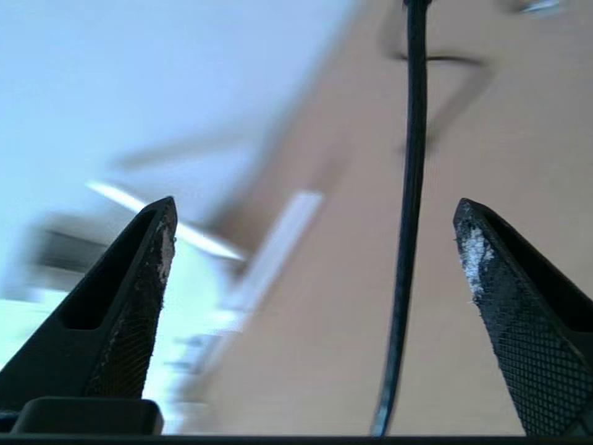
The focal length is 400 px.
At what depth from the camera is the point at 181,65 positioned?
0.419 m

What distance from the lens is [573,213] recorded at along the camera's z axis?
10.27 inches

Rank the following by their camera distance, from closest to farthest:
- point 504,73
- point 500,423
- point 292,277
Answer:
point 500,423 → point 504,73 → point 292,277

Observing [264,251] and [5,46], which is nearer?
[5,46]

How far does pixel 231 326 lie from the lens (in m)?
0.432

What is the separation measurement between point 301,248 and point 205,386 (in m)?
0.201

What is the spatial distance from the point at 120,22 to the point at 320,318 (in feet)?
1.130

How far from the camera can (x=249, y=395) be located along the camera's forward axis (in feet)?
1.333

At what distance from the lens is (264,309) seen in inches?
17.04

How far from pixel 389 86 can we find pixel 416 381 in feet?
0.926

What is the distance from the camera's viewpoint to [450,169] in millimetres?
331

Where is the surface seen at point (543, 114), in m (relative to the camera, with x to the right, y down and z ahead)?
(0.180, -0.079, 0.294)

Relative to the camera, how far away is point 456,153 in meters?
0.332

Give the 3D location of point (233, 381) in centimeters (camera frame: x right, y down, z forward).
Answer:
(-7.0, 17.5, 43.0)

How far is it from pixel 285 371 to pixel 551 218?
26.1 centimetres

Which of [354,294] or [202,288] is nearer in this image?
[354,294]

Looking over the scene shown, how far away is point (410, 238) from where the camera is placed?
335mm

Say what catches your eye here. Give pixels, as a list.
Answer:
- ethernet cable (409,204)
